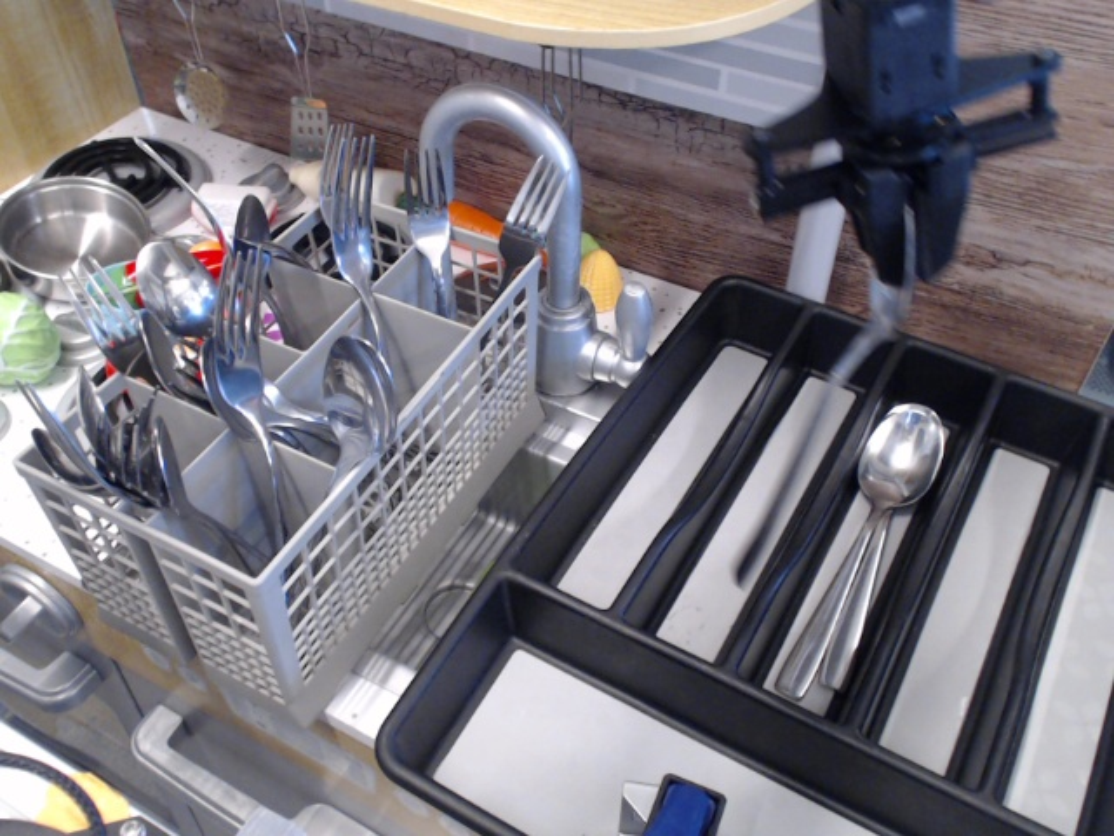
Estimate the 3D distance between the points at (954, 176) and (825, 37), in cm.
6.4
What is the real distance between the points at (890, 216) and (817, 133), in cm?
4.0
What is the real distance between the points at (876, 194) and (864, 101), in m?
0.031
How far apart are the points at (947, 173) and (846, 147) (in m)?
0.034
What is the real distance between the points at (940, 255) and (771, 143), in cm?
7.7
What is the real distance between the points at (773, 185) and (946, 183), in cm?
5.6
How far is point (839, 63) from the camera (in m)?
0.350
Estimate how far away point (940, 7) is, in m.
0.313
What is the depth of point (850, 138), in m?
0.339
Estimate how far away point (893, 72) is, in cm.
32.4
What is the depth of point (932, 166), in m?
0.348
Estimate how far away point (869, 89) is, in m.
0.329
